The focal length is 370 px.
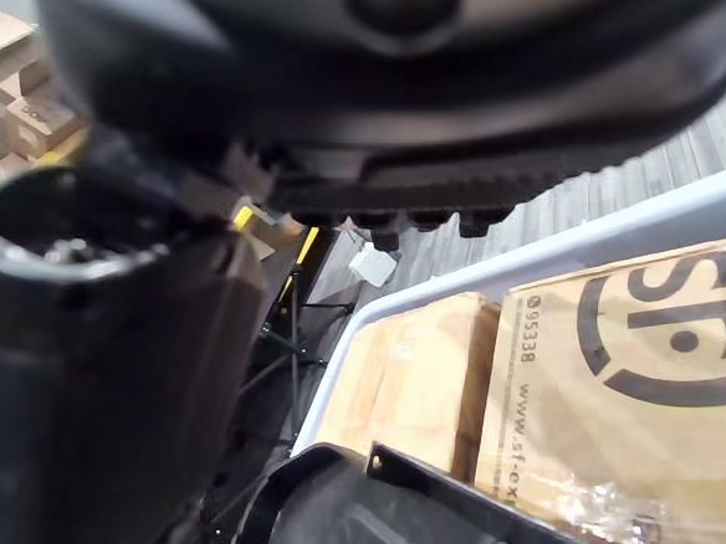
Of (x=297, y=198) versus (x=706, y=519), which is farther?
(x=706, y=519)

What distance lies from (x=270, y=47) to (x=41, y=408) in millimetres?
48

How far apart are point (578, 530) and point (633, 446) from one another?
1.71 inches

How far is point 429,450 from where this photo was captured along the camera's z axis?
22.3cm

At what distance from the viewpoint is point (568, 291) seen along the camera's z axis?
22.9cm

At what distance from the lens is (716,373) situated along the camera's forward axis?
0.151 m

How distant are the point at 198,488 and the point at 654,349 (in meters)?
0.200

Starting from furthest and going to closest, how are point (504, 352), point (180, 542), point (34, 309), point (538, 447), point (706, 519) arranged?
point (504, 352), point (538, 447), point (706, 519), point (180, 542), point (34, 309)

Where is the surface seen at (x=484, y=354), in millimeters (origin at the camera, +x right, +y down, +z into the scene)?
(82, 56, 249)

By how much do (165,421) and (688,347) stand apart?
0.207 m

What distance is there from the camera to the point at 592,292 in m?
0.216

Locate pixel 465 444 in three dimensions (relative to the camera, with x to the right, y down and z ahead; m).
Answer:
(0.060, 0.102, 0.215)

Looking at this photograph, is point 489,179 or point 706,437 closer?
point 489,179

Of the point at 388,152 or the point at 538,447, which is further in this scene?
the point at 538,447

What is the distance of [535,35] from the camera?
1.68 inches

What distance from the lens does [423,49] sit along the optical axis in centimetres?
4.4

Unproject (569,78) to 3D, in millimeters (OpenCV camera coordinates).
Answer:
(25, -23, 46)

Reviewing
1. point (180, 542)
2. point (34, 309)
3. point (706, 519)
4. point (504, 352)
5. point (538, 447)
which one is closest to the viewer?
point (34, 309)

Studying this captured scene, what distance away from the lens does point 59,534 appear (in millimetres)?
43

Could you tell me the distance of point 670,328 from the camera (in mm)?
174

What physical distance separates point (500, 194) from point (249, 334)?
0.051 metres

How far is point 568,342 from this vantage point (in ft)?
0.687

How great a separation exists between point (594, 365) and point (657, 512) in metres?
0.068
